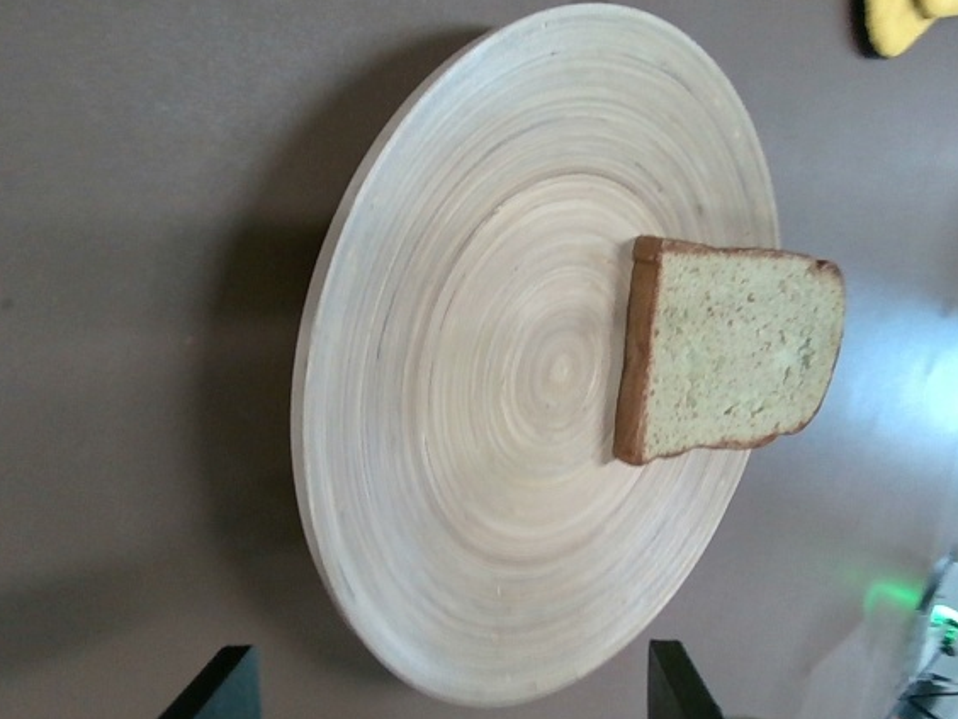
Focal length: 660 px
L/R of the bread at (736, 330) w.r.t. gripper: Right
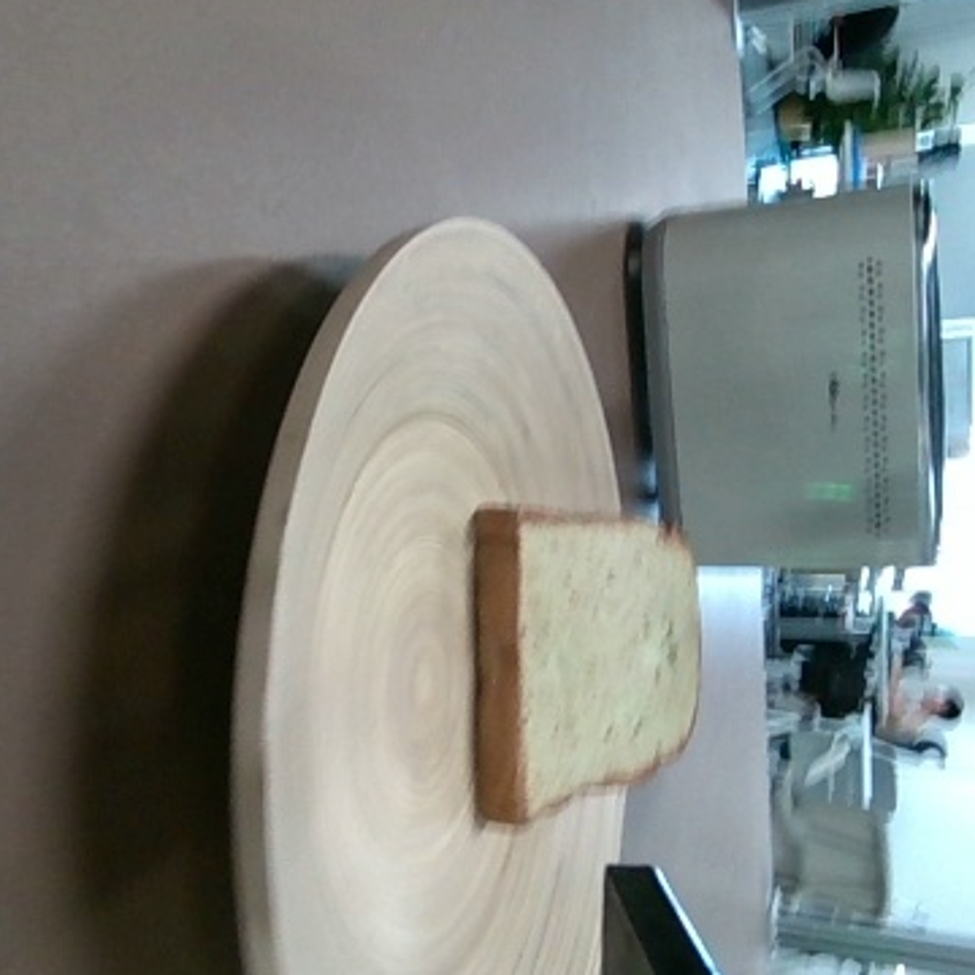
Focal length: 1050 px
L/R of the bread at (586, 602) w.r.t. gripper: Right
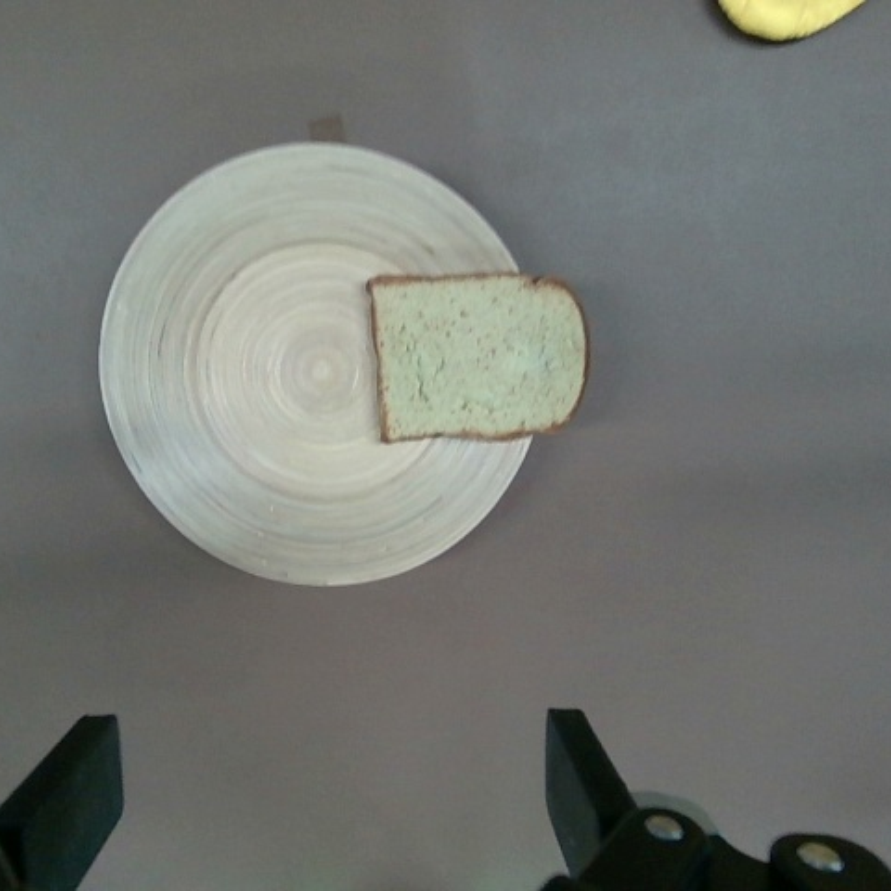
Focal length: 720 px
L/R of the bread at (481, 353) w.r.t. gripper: Right
